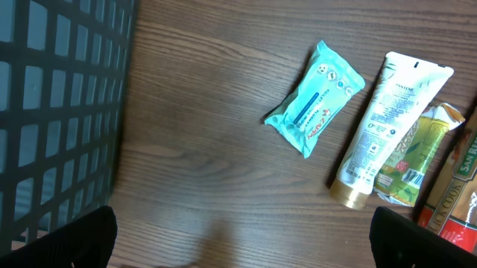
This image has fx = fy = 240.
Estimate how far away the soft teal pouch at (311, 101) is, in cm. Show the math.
Actual size ~ 12.3 cm
Endpoints: (284, 136), (344, 60)
Size in the image = sqrt((344 - 284)**2 + (136 - 60)**2) = 97 px
Distance from the camera = focal length * actual size / size in the image = 240 * 12.3 / 97 = 30.4 cm
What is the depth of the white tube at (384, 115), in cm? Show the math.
Actual size ~ 21.0 cm
Endpoints: (331, 194), (422, 60)
Size in the image = sqrt((422 - 331)**2 + (194 - 60)**2) = 162 px
Distance from the camera = focal length * actual size / size in the image = 240 * 21.0 / 162 = 31.1 cm
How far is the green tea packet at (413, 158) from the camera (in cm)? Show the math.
Actual size ~ 14.0 cm
Endpoints: (388, 201), (447, 103)
Size in the image = sqrt((447 - 388)**2 + (201 - 103)**2) = 114 px
Distance from the camera = focal length * actual size / size in the image = 240 * 14.0 / 114 = 29.5 cm
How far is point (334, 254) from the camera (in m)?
0.375
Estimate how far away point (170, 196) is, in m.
0.359
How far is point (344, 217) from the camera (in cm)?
36.5
